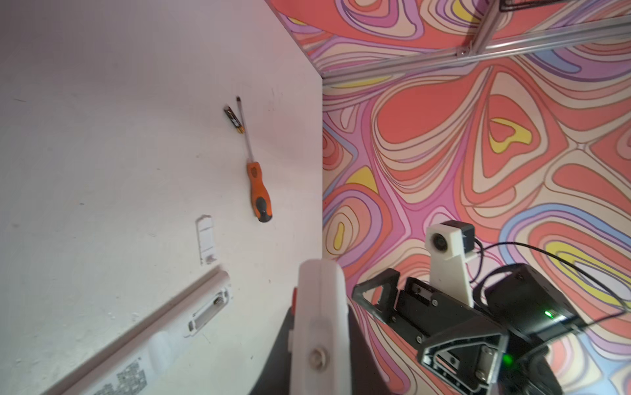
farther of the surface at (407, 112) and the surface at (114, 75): the surface at (407, 112)
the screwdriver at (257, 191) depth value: 384 mm
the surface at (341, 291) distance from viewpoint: 70 mm
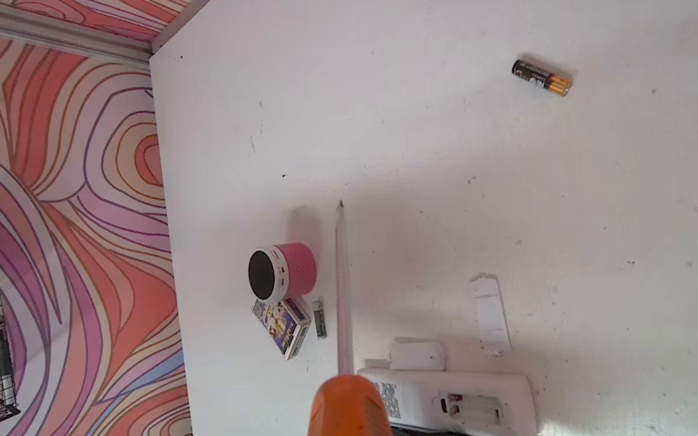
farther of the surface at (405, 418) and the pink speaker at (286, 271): the pink speaker at (286, 271)
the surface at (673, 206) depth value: 246 mm
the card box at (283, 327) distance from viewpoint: 507 mm
